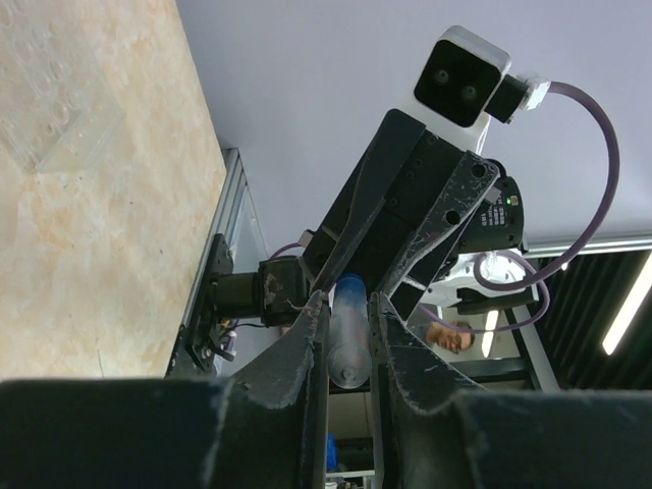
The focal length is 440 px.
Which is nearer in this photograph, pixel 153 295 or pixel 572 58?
pixel 153 295

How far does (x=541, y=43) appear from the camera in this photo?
67.2 cm

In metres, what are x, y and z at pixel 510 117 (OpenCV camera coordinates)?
(0.106, -0.073, 0.246)

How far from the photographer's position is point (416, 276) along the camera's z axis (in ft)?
0.79

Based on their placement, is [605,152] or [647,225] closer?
[605,152]

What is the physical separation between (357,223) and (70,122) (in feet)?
0.86

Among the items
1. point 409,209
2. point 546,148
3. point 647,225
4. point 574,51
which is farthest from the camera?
point 647,225

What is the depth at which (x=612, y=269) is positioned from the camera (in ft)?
10.36

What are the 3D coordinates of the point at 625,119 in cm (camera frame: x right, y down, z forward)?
(53.9, -22.5, 75.7)

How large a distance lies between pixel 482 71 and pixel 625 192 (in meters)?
0.82

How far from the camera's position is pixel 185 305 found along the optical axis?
1.734 ft

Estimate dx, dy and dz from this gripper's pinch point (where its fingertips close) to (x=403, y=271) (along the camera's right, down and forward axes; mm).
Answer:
(26, -8, 41)

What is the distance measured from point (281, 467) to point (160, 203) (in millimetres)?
458

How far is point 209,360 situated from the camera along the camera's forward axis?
55.8 cm

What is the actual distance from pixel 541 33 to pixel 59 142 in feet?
2.22

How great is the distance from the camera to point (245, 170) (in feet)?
2.76

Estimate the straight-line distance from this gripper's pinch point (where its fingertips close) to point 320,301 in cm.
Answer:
1.8

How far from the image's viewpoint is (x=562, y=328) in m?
3.56

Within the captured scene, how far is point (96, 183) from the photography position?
0.37m

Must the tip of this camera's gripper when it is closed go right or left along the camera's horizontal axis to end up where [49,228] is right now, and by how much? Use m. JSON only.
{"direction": "left", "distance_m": 0.196}

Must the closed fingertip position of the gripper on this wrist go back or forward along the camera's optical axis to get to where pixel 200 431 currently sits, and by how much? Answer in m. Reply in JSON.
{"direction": "back", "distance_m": 0.110}

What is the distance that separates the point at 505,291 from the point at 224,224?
426 mm

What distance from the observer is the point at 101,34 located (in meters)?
0.39

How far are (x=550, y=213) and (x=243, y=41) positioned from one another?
687 mm

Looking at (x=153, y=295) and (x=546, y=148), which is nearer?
(x=153, y=295)

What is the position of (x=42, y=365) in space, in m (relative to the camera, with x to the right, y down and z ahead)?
(-0.183, 0.078, 0.292)

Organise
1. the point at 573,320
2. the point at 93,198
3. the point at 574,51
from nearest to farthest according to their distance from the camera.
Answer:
the point at 93,198 → the point at 574,51 → the point at 573,320
